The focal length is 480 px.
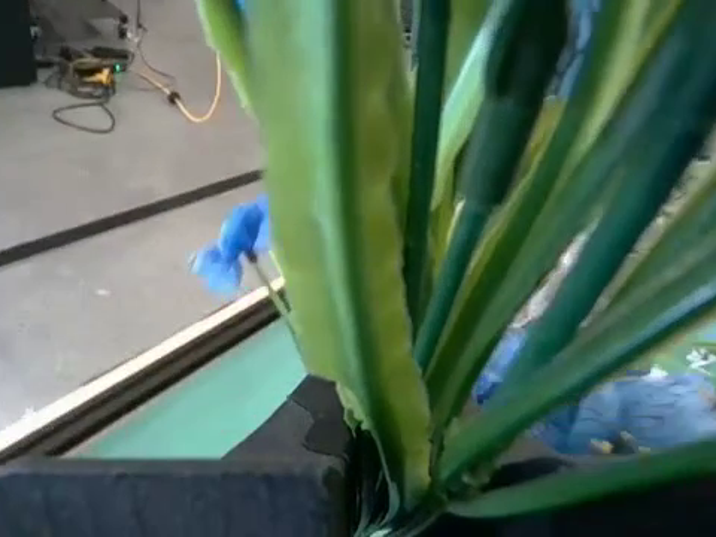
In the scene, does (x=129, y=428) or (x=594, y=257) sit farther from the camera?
(x=129, y=428)

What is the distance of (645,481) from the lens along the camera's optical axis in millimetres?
36

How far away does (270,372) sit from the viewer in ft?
1.41

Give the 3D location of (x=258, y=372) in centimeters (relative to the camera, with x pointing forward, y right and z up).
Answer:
(42.6, -8.9, -9.3)

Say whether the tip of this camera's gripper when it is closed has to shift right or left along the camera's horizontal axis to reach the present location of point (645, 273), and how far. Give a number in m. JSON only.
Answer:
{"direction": "right", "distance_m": 0.038}

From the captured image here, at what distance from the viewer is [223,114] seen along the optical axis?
8.121 feet

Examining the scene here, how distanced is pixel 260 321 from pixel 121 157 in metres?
1.86

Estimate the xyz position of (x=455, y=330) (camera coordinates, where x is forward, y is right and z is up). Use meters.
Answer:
(0.079, 0.015, -0.010)

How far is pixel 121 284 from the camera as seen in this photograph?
1.54 metres

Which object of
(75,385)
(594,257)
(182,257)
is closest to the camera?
(594,257)

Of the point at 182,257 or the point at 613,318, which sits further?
the point at 182,257

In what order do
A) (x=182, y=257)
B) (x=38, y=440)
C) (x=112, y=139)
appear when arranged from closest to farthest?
(x=38, y=440)
(x=182, y=257)
(x=112, y=139)

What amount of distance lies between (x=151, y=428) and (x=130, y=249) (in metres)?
1.46

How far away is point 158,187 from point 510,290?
2054 millimetres

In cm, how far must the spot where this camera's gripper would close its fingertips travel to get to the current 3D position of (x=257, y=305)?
36.9

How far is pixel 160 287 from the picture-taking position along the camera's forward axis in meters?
1.58

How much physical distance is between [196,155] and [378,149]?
2265mm

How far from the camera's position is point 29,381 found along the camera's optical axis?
1.22 metres

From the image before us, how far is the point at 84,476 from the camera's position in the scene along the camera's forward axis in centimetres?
3.3

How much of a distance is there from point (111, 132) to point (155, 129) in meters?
0.20

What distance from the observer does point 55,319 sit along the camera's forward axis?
4.494 feet

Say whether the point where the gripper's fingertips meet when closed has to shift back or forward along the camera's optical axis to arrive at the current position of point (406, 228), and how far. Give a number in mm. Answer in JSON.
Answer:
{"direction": "back", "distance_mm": 35}

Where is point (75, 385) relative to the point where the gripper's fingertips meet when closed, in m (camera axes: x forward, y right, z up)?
(1.135, -0.768, -0.298)

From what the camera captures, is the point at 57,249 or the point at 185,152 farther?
the point at 185,152

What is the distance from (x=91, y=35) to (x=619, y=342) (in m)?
3.27

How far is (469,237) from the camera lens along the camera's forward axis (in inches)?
3.08

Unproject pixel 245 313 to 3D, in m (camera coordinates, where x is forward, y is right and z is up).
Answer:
(0.452, -0.107, -0.043)
